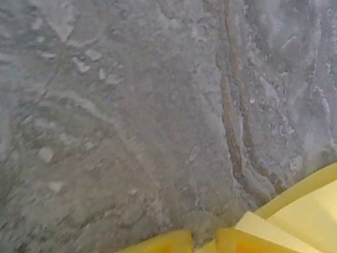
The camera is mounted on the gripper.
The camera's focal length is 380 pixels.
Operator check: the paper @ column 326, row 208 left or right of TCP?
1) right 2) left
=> 1
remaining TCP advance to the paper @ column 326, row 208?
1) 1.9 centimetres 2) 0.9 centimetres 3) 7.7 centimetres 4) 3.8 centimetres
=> 4
